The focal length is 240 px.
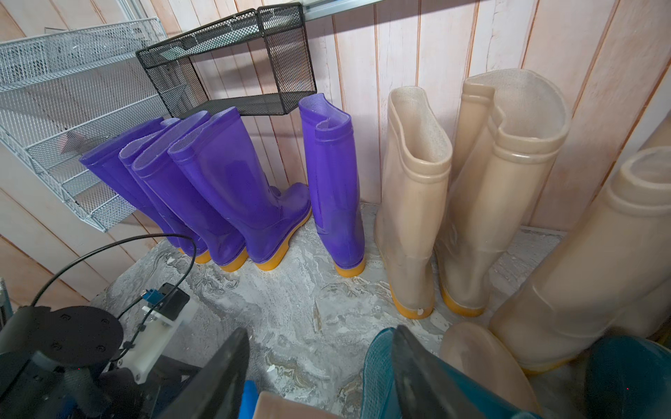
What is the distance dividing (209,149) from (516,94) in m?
0.38

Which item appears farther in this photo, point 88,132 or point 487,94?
point 88,132

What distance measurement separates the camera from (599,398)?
225 mm

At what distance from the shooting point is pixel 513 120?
0.20 metres

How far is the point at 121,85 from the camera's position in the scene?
1.866ft

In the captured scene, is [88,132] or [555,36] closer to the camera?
[555,36]

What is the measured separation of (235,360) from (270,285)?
39.8 cm

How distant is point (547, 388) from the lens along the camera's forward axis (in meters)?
0.27

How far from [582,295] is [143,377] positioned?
39.3 centimetres

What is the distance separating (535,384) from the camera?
10.68 inches

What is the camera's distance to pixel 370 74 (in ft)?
1.45

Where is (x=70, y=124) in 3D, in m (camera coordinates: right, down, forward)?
(-0.541, -0.165, 0.503)

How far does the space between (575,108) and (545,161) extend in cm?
28.8

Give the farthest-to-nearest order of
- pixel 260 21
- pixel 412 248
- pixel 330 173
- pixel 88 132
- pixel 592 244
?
pixel 88 132 → pixel 260 21 → pixel 330 173 → pixel 412 248 → pixel 592 244

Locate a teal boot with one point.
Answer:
[377,363]

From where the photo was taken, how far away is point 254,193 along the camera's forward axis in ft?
1.40

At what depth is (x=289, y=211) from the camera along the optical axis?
0.53 metres

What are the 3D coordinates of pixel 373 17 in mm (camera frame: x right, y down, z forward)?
(87, -295, 392)
